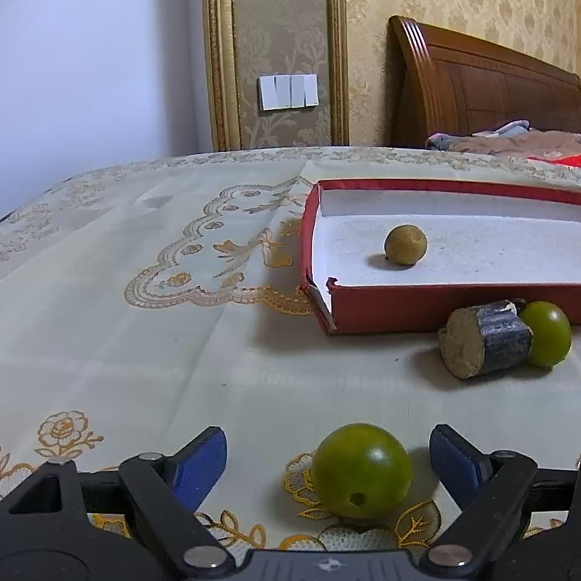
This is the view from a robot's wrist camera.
If the red tray seen at (498, 240) gets towed away from the middle of the image, which side goes first, left or right?
Answer:
Right.
Someone directly in front of the camera, looking back at it, wants to face the red tray seen at (498, 240). Should they turn left or right?
Answer:
Left.
